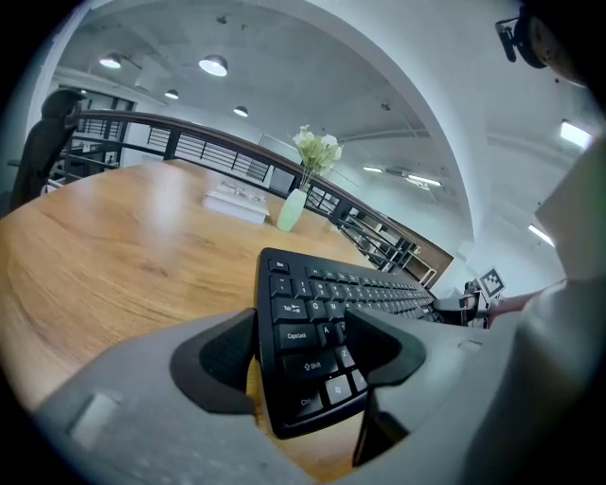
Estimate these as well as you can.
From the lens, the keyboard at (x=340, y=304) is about 124 mm away.
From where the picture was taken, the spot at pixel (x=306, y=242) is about 440 mm away.
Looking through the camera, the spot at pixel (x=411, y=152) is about 3210 mm away.
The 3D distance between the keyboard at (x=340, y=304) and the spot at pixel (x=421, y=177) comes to 5463 mm.
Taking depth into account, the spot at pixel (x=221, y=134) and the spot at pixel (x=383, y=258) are 2051 mm apart.
